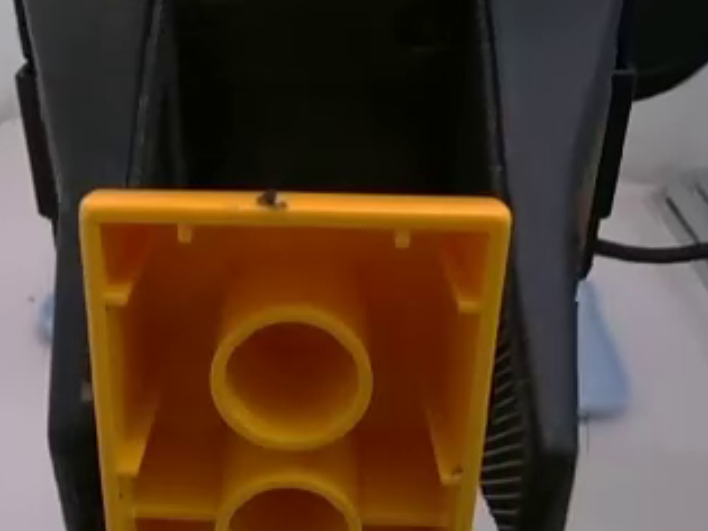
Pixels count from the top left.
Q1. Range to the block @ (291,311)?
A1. 7.4 cm

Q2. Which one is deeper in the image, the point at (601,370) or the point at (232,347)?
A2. the point at (601,370)

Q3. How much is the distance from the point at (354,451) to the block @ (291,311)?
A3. 1.9 cm

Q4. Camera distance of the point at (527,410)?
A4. 8.3 cm

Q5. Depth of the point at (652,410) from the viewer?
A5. 56.8 cm

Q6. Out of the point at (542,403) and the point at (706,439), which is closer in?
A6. the point at (542,403)

